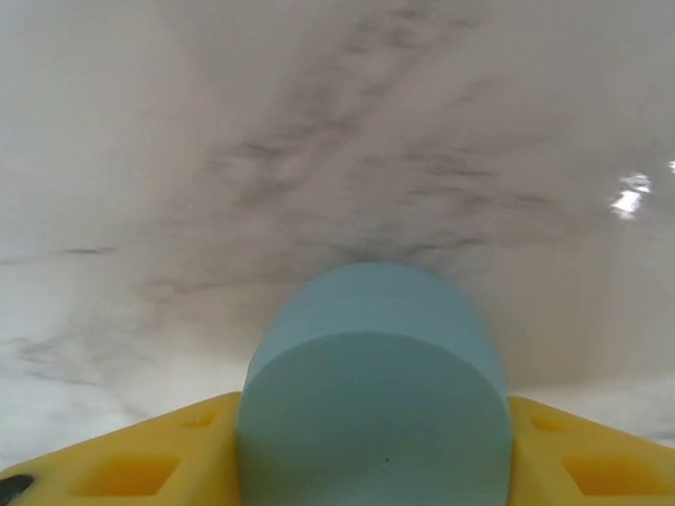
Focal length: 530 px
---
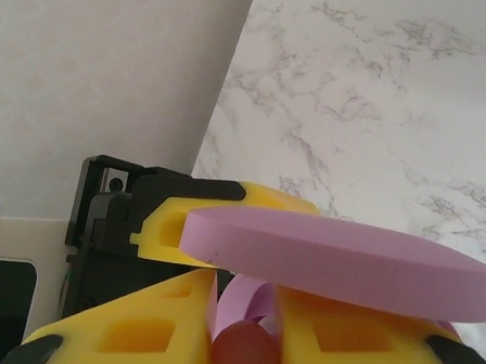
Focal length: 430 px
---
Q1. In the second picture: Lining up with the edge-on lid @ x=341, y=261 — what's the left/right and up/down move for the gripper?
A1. right: 1 inch, then up: 1 inch

